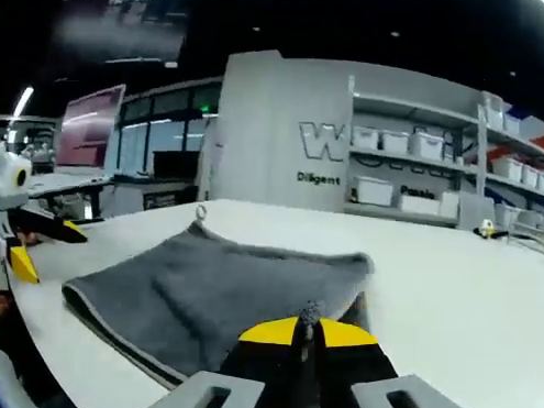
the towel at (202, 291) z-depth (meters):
0.26
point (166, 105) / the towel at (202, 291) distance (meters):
4.61
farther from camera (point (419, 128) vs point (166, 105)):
point (166, 105)
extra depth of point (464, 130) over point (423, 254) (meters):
1.55
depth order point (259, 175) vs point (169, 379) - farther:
point (259, 175)
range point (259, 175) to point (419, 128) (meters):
2.12
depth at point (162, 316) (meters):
0.20
